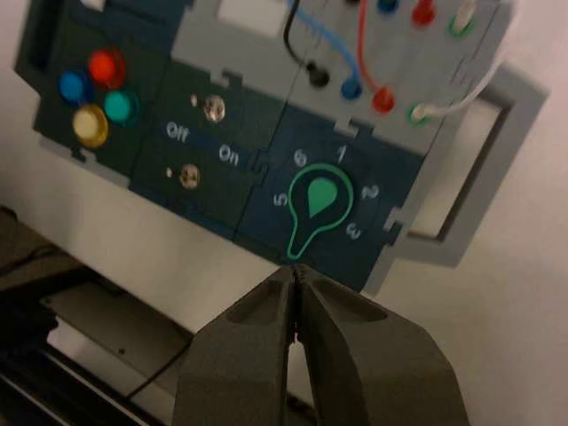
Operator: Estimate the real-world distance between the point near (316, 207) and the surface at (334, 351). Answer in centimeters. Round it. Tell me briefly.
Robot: Around 16 cm, point to point.
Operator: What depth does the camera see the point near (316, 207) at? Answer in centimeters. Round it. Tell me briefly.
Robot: The depth is 24 cm.
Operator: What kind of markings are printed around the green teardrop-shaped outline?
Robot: White numbers
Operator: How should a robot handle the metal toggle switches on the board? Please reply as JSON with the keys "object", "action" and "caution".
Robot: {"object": "metal toggle switch", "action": "push the lever gently to one side until it flips", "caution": "avoid pressing straight down or bumping the nearby buttons"}
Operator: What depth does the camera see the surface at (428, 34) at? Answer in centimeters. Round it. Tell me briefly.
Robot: Somewhere near 24 cm.
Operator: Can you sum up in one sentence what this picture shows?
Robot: A dark robot gripper hovers over a grey and dark-panelled board on a pale surface, fitted with coloured buttons, metal toggle switches, a green-outlined dial and plugged-in coloured cables.
